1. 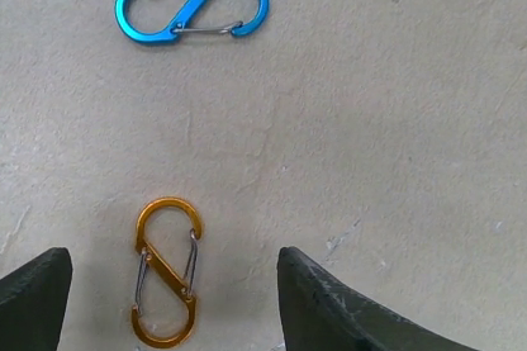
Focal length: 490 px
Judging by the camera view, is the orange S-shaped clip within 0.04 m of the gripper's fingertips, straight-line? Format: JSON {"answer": true}
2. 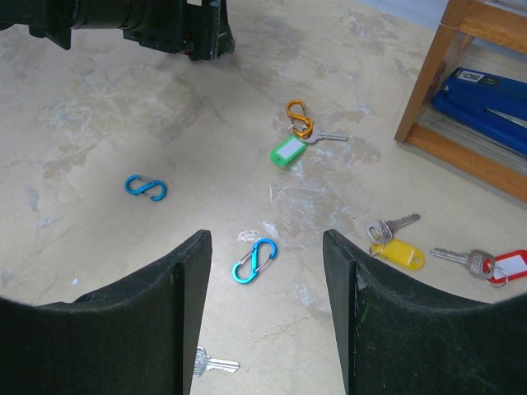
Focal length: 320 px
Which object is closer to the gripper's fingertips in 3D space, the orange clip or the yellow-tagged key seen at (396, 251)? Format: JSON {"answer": "yellow-tagged key"}
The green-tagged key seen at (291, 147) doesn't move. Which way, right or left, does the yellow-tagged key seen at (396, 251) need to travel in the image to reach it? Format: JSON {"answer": "left"}
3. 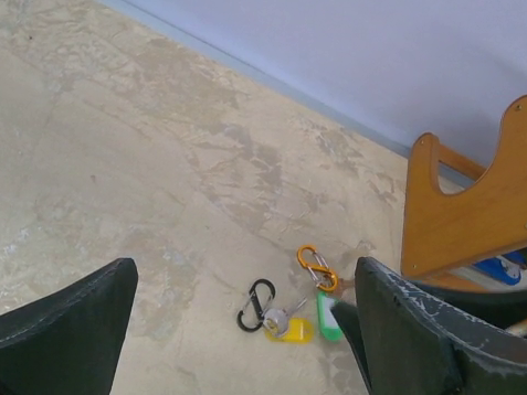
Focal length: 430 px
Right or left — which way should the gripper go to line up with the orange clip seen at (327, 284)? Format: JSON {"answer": "right"}
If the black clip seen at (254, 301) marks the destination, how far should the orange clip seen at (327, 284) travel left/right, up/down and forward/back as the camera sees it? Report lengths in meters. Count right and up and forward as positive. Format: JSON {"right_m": -0.070, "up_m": -0.006, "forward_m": -0.039}
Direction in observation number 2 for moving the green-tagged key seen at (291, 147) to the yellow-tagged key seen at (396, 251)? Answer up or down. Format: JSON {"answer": "down"}
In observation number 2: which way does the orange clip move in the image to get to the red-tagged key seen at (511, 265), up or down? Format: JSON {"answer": "down"}
